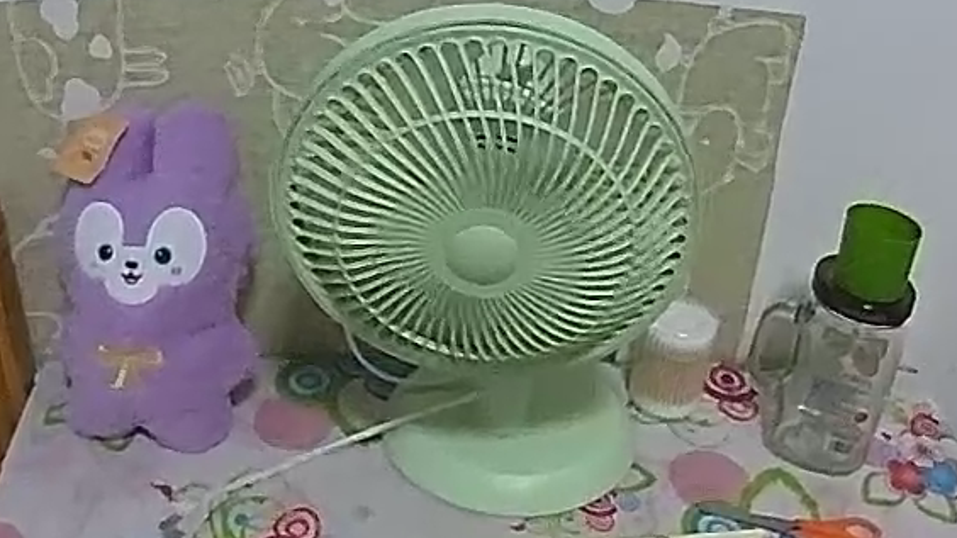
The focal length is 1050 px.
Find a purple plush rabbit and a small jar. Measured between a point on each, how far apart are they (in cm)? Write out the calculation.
Purple plush rabbit: at (151, 284), depth ≈ 65.0 cm
Small jar: at (677, 355), depth ≈ 70.8 cm
Gap in the image plane ≈ 35.5 cm
Depth gap = 70.8 - 65.0 = 5.8 cm
Total distance = √(gap in the image plane² + depth gap²) = √(35.5² + 5.8²) = 36.0 cm
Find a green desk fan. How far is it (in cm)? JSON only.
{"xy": [487, 250], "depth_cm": 49.5}
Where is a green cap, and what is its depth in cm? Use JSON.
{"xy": [878, 250], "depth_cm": 59.3}
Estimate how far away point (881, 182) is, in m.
0.713
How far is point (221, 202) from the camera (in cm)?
65.9
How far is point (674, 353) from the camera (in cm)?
70.6
